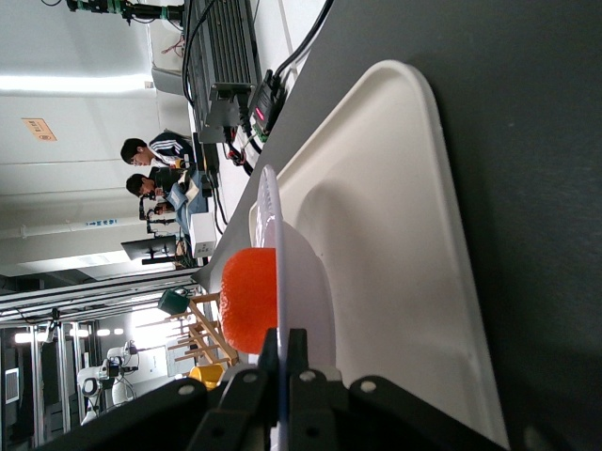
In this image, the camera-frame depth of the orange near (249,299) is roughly 8.0 inches.
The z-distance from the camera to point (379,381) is 4.4 inches.
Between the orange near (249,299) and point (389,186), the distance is 3.9 inches.
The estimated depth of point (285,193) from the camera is 14.0 inches.
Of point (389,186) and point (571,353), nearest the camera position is point (571,353).
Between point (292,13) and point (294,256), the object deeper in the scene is point (292,13).
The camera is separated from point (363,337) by 9.3 inches.
